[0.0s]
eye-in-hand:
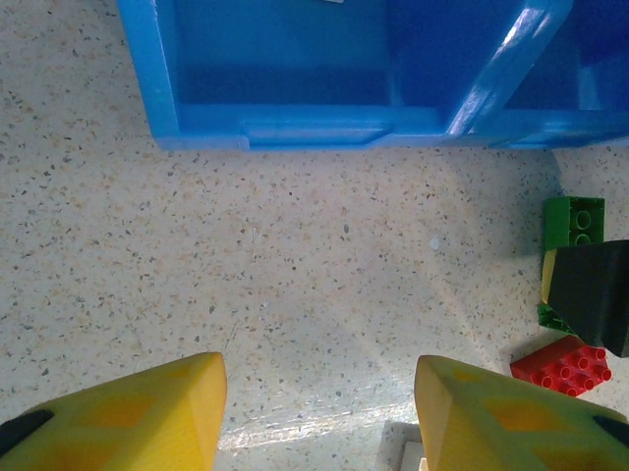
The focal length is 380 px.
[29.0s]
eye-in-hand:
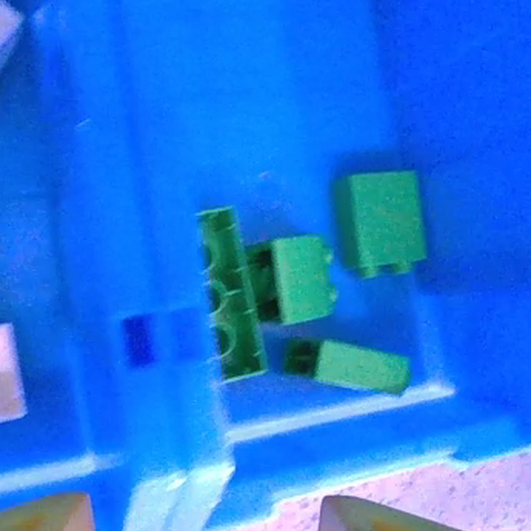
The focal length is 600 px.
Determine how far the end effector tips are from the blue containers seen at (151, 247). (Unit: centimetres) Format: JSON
{"value_cm": 6.0}
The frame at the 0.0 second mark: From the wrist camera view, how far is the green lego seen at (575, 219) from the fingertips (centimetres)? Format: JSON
{"value_cm": 24.8}
